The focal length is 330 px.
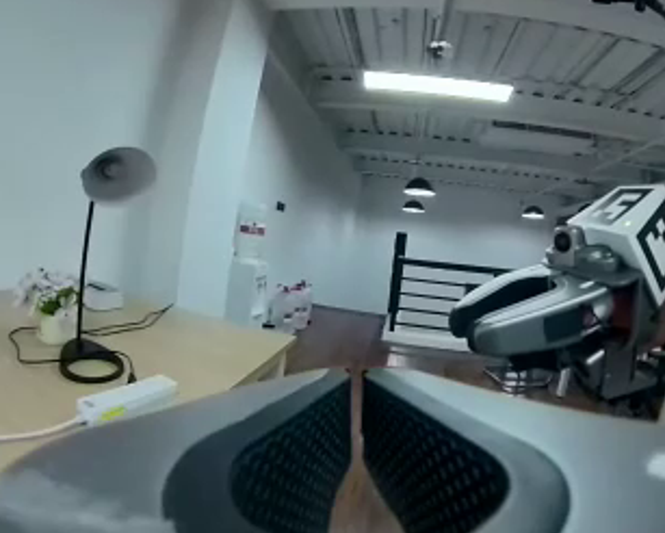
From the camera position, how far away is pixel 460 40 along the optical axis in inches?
85.27

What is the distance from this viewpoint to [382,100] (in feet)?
10.235

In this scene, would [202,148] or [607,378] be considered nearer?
[607,378]

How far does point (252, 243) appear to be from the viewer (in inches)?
93.60

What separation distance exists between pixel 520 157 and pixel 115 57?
440.5 cm

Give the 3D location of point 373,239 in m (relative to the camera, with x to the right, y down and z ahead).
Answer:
(0.564, -0.362, 4.465)

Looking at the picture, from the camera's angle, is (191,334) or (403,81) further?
(403,81)

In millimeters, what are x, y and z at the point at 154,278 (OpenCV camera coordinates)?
(-903, 84, 1578)

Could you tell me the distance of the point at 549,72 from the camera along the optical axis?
2334 millimetres

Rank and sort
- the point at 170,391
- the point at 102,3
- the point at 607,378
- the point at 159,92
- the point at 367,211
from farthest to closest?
1. the point at 367,211
2. the point at 159,92
3. the point at 102,3
4. the point at 170,391
5. the point at 607,378

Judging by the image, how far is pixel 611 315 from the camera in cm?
18.5

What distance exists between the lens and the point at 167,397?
0.604 metres

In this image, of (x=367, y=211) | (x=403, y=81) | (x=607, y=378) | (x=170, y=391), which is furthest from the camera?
(x=367, y=211)

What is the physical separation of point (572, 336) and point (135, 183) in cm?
73.3

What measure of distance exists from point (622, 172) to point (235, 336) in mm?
5311

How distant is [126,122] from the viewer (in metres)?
1.273

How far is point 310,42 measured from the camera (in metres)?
2.558

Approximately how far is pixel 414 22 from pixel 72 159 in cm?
251.9

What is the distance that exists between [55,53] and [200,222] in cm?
102.9

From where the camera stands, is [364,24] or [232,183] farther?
[364,24]

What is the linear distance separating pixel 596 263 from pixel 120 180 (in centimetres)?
77.0

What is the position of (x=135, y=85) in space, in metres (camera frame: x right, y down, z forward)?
(-0.944, -0.815, 1.252)

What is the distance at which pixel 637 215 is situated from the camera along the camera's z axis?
18.6 centimetres
